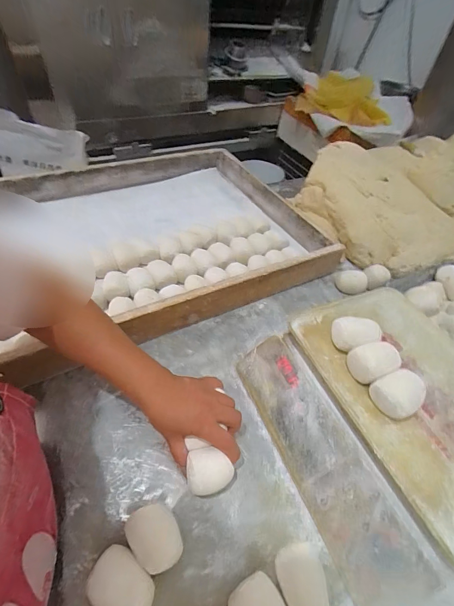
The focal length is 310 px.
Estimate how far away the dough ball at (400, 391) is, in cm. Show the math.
Edge pixels: (375, 406), (424, 383)
Real span ≈ 6.7 cm
Span in pixels = √((424 - 375)² + (406 - 383)²) = 54 px
Depth = focal length · real span / span in pixels = 310 · 6.7 / 54 = 38.5 cm
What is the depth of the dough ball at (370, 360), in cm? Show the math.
Edge pixels: (349, 373), (395, 348)
Real span ≈ 7.0 cm
Span in pixels = √((395 - 349)² + (373 - 348)²) = 52 px
Depth = focal length · real span / span in pixels = 310 · 7.0 / 52 = 41.7 cm
